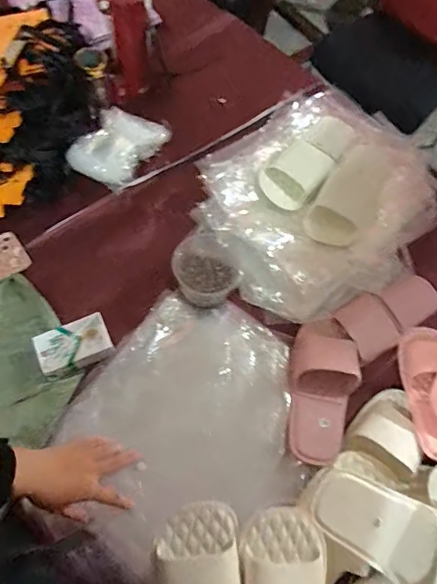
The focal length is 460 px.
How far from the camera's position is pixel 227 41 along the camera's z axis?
1066 mm

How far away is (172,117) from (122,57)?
175 mm

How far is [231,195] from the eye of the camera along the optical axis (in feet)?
2.731

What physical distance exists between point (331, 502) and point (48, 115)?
79.2 cm

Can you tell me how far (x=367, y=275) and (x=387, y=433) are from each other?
0.896ft

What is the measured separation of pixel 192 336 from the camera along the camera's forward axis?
2.407 ft

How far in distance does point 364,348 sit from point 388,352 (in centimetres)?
3.8

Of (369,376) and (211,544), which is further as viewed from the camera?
(369,376)

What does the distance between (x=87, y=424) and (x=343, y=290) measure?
18.43 inches

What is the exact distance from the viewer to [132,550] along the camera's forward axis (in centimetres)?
61.6

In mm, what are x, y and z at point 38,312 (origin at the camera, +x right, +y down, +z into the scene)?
(-290, 33, 735)

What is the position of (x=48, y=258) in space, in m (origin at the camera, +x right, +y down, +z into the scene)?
(-0.294, -0.058, 0.788)

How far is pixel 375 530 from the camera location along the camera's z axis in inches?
23.12

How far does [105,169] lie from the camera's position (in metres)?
0.831

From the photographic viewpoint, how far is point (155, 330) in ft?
2.390

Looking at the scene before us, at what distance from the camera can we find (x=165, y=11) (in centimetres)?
105.0

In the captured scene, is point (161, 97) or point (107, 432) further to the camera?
point (161, 97)

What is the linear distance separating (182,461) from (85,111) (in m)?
0.663

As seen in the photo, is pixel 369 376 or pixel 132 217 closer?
pixel 369 376

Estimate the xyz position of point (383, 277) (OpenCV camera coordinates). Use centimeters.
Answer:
(29.4, -2.6, 81.0)

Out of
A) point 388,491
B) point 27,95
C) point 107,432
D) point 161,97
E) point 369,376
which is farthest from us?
point 161,97

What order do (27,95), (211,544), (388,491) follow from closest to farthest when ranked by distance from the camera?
(211,544)
(388,491)
(27,95)

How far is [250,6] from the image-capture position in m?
1.585
